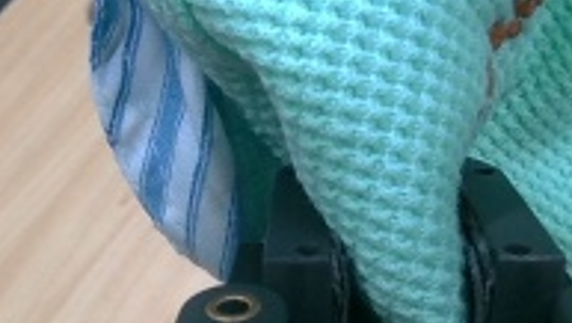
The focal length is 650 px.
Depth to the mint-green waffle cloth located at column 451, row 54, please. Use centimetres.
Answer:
approx. 7.8 centimetres
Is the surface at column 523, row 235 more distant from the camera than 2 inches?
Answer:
yes
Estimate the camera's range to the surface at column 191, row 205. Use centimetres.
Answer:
approx. 11.2 centimetres
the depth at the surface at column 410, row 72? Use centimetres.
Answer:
approx. 7.7 centimetres
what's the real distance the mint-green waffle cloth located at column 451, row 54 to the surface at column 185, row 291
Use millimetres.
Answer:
approx. 250 millimetres
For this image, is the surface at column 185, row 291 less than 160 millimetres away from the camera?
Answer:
no
